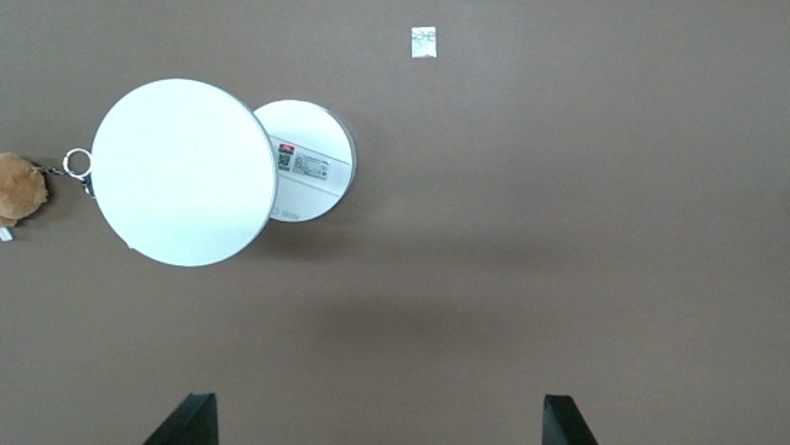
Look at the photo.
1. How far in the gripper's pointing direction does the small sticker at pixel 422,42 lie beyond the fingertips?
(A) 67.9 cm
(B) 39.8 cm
(B) 39.8 cm
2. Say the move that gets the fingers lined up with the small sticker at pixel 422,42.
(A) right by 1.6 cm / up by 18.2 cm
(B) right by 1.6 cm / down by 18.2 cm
(A) right by 1.6 cm / up by 18.2 cm
